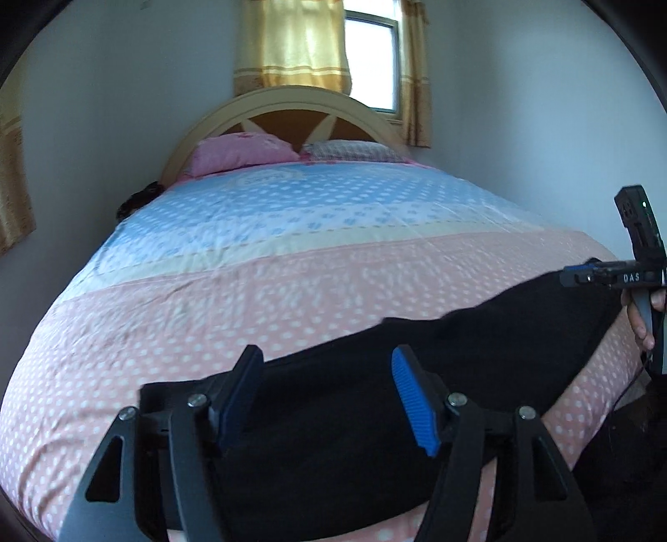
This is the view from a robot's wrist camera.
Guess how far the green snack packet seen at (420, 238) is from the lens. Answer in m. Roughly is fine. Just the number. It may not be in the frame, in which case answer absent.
absent
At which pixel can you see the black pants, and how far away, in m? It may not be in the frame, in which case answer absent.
(375, 400), 0.18 m
